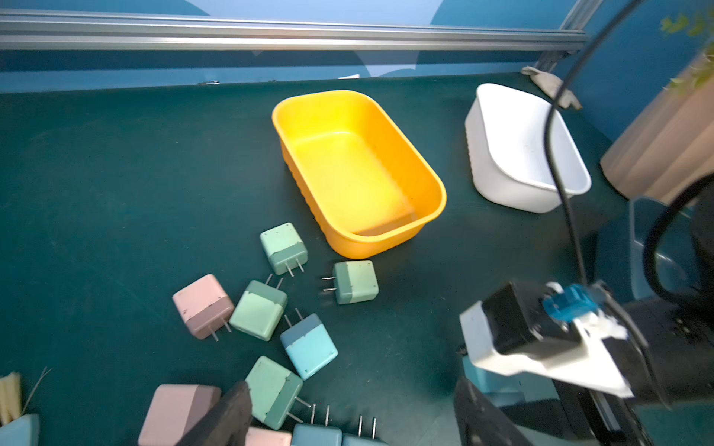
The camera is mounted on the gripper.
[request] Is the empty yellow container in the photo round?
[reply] No, it is rectangular.
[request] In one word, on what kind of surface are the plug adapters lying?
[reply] Table
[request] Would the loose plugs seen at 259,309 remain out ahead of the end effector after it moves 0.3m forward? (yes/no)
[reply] No.
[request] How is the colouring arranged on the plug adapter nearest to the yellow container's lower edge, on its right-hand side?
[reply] It is two-toned, with a lighter green section and a darker green section.
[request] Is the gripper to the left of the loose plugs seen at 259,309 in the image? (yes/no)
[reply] No.
